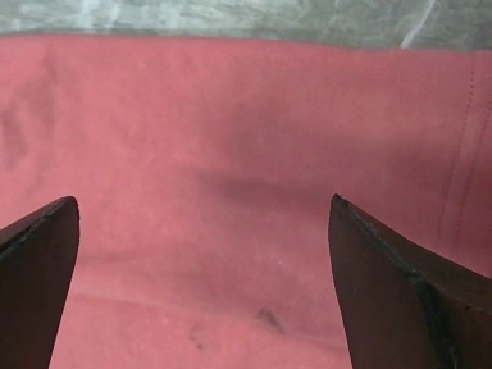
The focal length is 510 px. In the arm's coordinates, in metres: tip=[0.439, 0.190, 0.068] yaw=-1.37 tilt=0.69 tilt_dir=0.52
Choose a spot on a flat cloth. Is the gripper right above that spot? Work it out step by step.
Flat cloth: at (185, 137)
Spot straight below the gripper: (239, 165)
Error right in the image ≈ -0.021 m
Error up in the image ≈ 0.010 m
Image right, in the arm's axes = (cos(yaw), sin(yaw)) = (cos(-1.37), sin(-1.37)) = (0.199, -0.980)
Image up, in the arm's axes = (-sin(yaw), cos(yaw)) = (0.980, 0.199)
Move = error right · image right + error up · image up = -0.021 · (0.199, -0.980) + 0.010 · (0.980, 0.199) = (0.006, 0.023) m
New position = tip + move = (0.439, 0.190) + (0.006, 0.023) = (0.445, 0.213) m
Length of the move = √(0.006² + 0.023²) = 0.024 m
Lined up (within 0.02 m)? 0.024 ≥ 0.02, so no
